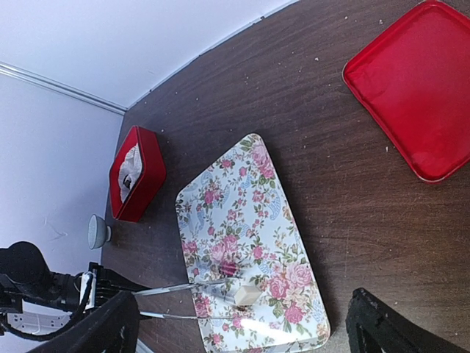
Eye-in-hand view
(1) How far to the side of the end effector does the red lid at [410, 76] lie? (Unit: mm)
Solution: 195 mm to the right, more or less.
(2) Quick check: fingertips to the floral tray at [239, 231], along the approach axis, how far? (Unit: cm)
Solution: Approximately 22.4 cm.
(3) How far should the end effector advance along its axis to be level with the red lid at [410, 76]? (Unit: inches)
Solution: About 7.5 in along the axis.
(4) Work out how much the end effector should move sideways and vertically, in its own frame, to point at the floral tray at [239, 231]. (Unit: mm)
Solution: Move the gripper 2 mm to the left and 125 mm down.
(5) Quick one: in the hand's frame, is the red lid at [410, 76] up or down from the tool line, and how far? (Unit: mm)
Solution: The gripper's vertical error to the red lid at [410, 76], expressed in its own frame, is 100 mm up.
